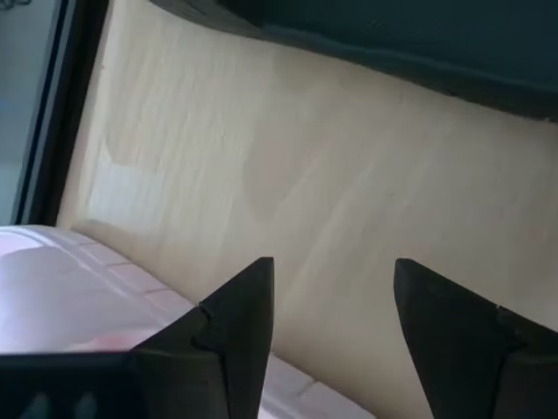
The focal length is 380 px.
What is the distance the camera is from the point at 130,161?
0.24 metres

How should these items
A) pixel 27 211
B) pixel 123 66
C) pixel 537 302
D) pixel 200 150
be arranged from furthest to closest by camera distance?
pixel 27 211
pixel 123 66
pixel 200 150
pixel 537 302

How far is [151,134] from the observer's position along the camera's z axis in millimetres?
230

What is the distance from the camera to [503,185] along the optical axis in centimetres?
14.1

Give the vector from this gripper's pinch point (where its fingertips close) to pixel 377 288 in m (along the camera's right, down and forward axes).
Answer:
(0.027, 0.015, 0.059)

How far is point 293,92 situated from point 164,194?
10.0cm

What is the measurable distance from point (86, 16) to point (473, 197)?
0.25 meters

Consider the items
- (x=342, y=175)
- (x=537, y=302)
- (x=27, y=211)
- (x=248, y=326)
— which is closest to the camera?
(x=248, y=326)

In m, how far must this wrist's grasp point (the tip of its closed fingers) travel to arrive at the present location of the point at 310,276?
0.08

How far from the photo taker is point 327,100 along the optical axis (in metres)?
0.17

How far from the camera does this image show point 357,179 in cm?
16.8

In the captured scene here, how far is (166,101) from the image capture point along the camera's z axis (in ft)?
0.73

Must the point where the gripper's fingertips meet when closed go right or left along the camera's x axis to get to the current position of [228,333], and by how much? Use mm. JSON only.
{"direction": "left", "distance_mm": 26}

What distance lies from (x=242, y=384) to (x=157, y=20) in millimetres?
217

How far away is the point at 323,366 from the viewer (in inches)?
7.29

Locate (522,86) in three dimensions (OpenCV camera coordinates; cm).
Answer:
(8.3, -4.2, 12.3)

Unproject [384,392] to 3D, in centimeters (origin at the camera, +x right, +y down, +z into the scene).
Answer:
(4.9, 8.5, 17.1)

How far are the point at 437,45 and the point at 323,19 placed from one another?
50 mm

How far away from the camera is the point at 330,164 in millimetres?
174

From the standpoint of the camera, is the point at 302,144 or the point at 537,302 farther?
the point at 302,144

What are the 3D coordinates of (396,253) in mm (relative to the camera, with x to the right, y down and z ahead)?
(52, 19, 162)

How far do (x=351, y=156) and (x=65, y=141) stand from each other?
0.670 ft

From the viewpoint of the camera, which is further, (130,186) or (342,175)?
(130,186)

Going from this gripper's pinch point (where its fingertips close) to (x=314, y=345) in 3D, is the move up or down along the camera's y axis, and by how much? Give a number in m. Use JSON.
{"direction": "down", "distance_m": 0.047}

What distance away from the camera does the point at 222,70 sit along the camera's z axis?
20.1 centimetres

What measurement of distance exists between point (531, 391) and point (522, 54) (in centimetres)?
11.5

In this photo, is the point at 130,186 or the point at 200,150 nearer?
the point at 200,150
